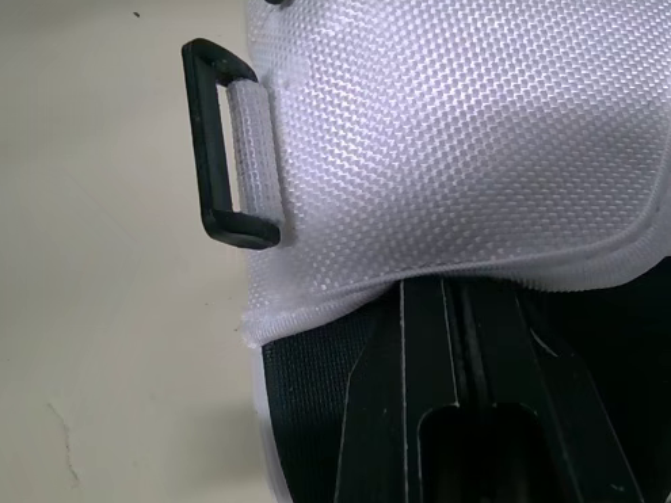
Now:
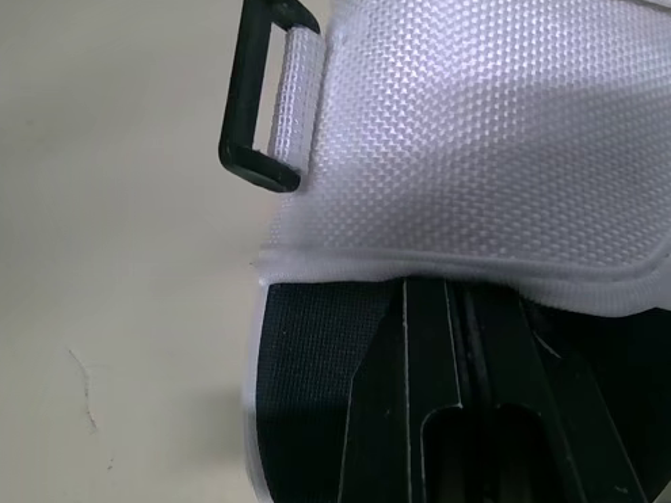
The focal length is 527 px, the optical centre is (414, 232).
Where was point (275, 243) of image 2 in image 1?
moved
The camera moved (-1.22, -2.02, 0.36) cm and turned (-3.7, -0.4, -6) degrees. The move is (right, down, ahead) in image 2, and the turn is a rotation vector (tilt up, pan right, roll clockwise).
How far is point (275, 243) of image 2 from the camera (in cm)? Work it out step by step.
In image 1: it moved, so can't triangulate
Depth ~ 9.4 cm
